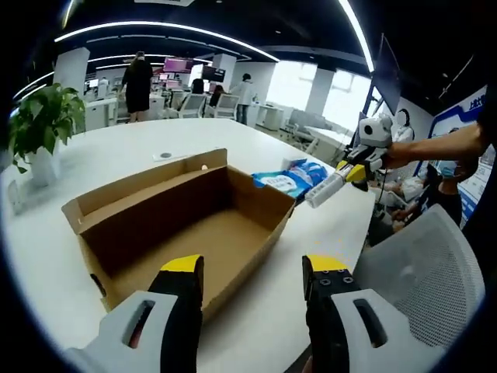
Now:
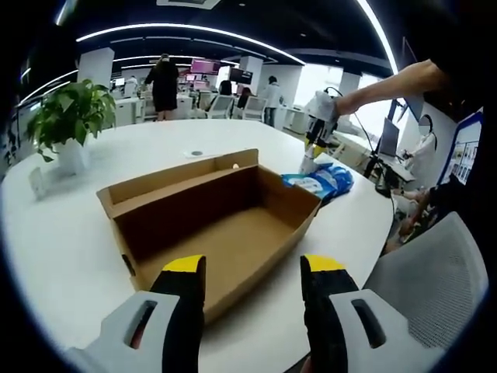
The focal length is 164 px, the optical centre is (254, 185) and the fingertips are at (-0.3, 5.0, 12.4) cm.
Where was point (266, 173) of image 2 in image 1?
[236, 174]
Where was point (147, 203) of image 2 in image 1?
[116, 213]
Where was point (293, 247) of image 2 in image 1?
[269, 250]
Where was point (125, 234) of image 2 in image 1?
[94, 249]
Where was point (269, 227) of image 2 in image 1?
[243, 230]
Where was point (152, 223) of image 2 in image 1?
[120, 235]
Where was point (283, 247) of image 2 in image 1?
[262, 249]
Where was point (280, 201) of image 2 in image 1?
[252, 202]
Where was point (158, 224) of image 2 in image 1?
[126, 236]
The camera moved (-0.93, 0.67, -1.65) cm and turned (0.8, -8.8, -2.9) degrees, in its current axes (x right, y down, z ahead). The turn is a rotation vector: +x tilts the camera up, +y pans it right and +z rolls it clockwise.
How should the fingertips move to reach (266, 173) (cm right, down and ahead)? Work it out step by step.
Same point in image 1: (236, 174)
Lens distortion: small
Corrected for the turn = (236, 174) rotated by (-0.8, 8.8, 2.9) degrees = (262, 176)
Shift in x = 262 - 266 = -4 px, too small to triangulate
Depth ~ 33.1 cm
Right of the camera = (x - centre x) * depth / focal length = (266 - 254) * 33.1 / 164 = 2.4 cm
Down from the camera = (y - centre y) * depth / focal length = (173 - 185) * 33.1 / 164 = -2.4 cm
From the fingertips = (right, down, depth) - fingertips = (2.4, -2.4, 33.1) - (-0.3, 5.0, 12.4) = (2.7, -7.4, 20.7) cm
Between the fingers? no
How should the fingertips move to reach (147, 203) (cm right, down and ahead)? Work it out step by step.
Same point in image 1: (116, 213)
Lens distortion: too large to triangulate
Depth ~ 18.9 cm
Right of the camera ~ -14.6 cm
Down from the camera ~ 2.5 cm
From the fingertips = (right, down, depth) - fingertips = (-14.6, 2.5, 18.9) - (-0.3, 5.0, 12.4) = (-14.3, -2.5, 6.5) cm
Between the fingers? no
